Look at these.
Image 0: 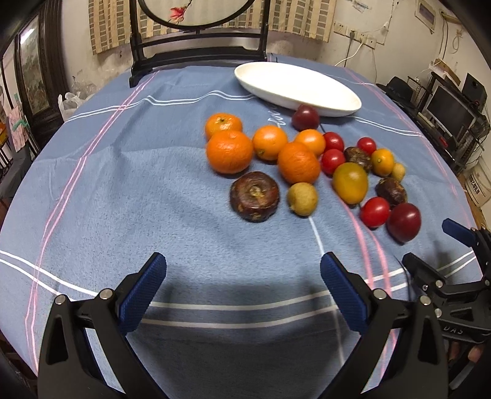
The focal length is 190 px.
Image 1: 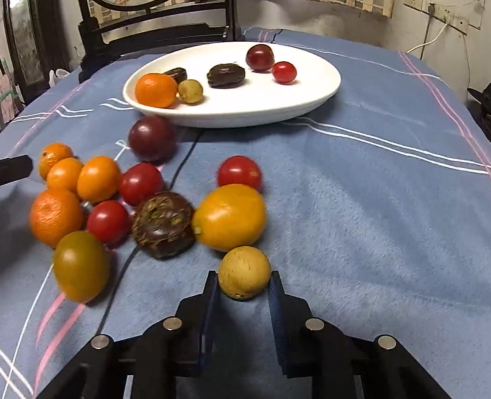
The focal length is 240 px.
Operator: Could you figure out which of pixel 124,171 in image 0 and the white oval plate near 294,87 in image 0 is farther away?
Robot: the white oval plate near 294,87 in image 0
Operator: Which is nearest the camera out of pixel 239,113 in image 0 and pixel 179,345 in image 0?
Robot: pixel 179,345 in image 0
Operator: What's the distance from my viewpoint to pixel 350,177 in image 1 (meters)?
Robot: about 0.173 m
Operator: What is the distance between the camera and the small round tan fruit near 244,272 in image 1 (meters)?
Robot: about 0.104 m
